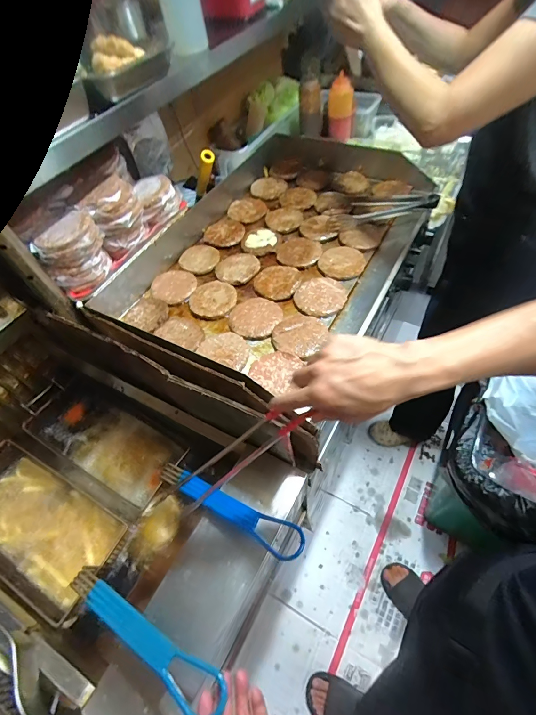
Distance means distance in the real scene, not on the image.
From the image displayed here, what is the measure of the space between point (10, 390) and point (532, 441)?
118.1cm

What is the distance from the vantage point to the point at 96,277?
66.8 centimetres

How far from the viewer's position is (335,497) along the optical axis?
129.7 centimetres

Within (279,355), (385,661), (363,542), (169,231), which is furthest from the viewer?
(363,542)

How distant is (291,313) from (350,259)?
0.181 m

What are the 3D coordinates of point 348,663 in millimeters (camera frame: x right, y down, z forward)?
(237, 905, 1015)

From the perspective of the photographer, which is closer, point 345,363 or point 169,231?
point 345,363

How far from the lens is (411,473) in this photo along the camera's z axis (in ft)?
4.372

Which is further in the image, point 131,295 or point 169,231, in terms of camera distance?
point 169,231

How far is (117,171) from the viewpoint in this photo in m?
0.733

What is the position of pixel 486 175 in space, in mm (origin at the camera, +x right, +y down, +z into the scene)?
(408, -339, 664)

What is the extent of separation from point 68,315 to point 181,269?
24.7cm

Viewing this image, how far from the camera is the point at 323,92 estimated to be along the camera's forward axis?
1.252m

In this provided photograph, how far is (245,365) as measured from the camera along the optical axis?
2.058 feet

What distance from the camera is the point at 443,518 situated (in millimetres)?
1124

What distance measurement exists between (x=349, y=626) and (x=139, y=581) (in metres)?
0.810

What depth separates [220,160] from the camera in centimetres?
113.0

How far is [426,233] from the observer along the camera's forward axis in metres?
0.914

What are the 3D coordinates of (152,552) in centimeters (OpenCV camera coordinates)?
(-19.9, 33.9, 60.8)

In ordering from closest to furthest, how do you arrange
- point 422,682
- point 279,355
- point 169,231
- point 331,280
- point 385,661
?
1. point 422,682
2. point 279,355
3. point 331,280
4. point 169,231
5. point 385,661

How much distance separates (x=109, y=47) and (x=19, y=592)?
0.895 meters

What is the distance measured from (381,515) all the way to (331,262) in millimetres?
964

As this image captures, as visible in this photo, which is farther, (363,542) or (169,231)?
(363,542)
